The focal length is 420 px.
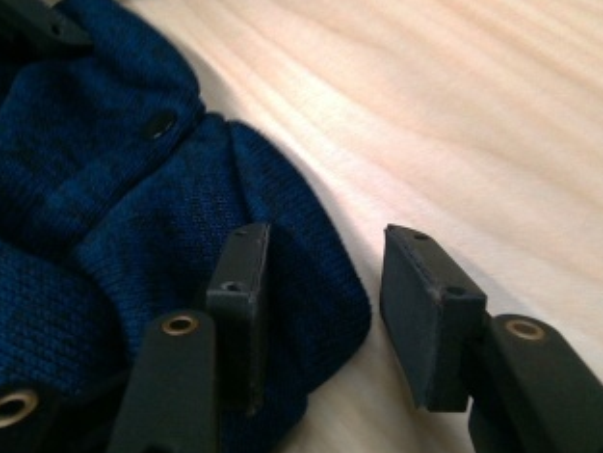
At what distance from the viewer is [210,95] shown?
0.483 feet

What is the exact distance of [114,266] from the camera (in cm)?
8.5

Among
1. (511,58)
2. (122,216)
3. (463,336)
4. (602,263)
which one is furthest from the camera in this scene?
(511,58)

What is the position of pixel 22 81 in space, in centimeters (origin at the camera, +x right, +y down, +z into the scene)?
(-7.1, -3.7, 10.3)

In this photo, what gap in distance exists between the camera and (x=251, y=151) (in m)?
0.109

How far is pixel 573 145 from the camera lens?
0.408 feet

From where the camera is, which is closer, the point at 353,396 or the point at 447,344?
the point at 447,344

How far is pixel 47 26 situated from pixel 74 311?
99 mm

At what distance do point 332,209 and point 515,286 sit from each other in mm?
54

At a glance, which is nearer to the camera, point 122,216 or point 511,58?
point 122,216

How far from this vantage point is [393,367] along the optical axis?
109 mm

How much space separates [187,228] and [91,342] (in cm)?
3.1

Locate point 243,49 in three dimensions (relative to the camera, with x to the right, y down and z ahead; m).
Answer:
(-0.021, -0.065, 0.152)

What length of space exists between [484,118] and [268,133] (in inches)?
2.66

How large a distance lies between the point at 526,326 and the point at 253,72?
0.391 feet

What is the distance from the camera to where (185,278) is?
0.298 ft

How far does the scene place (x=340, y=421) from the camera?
10.8 cm

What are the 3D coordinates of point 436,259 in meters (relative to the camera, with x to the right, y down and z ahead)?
(0.025, 0.006, 0.079)

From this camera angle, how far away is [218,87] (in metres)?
0.148

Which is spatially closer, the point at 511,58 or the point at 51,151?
the point at 51,151

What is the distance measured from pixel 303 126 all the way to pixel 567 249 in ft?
0.276

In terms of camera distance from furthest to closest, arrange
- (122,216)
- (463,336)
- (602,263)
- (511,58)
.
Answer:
(511,58), (602,263), (122,216), (463,336)

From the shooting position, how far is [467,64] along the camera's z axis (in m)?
0.138
